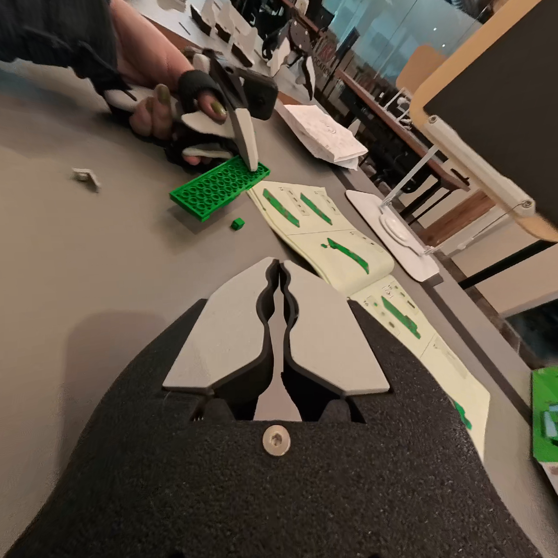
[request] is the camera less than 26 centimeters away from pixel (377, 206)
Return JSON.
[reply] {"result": false}
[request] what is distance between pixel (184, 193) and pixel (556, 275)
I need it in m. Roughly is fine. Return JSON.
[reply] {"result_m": 3.93}
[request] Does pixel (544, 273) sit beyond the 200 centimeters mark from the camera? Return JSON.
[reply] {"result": true}
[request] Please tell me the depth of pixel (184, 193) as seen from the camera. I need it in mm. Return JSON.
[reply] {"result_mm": 183}
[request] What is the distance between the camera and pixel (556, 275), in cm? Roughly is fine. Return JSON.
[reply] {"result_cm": 257}
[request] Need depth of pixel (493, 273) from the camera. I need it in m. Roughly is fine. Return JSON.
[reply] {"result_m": 1.23}
